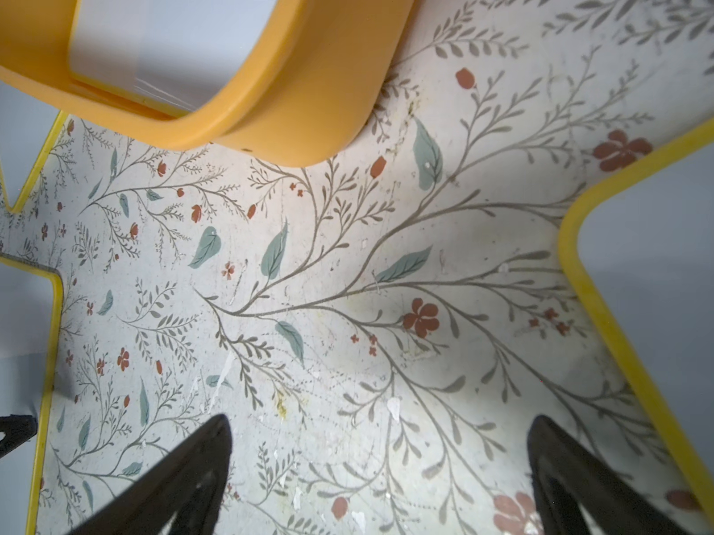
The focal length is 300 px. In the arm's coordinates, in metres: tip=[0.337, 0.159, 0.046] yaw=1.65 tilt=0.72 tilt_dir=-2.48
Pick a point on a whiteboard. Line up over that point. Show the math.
Whiteboard: pixel (701, 249)
Spot straight below the gripper: (422, 399)
Error right in the picture ~ 0.092 m
Error up in the picture ~ 0.055 m
Picture right, in the arm's axes = (cos(yaw), sin(yaw)) = (cos(1.65), sin(1.65)) = (-0.079, 0.997)
Picture up, in the arm's axes = (-sin(yaw), cos(yaw)) = (-0.997, -0.079)
Move = error right * picture right + error up * picture up = 0.092 * (-0.079, 0.997) + 0.055 * (-0.997, -0.079) = (-0.062, 0.087) m
Goal = tip + move = (0.337, 0.159) + (-0.062, 0.087) = (0.275, 0.246) m
Distance to move = sqrt((-0.062)**2 + 0.087**2) = 0.107 m
Already lined up (within 0.02 m)? 0.107 >= 0.02, so no
